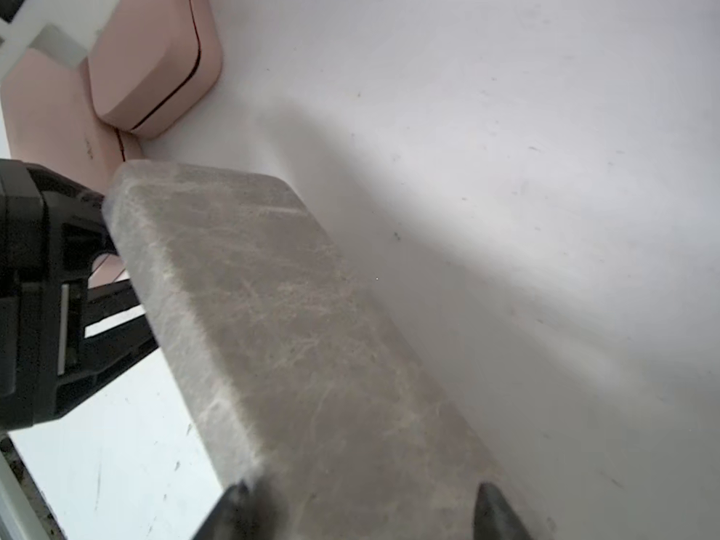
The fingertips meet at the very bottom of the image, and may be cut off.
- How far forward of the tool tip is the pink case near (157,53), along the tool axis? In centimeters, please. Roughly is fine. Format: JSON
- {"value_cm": 19}
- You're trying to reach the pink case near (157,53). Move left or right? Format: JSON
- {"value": "left"}
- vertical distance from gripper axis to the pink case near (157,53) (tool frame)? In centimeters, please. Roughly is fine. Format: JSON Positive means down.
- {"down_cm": -6}
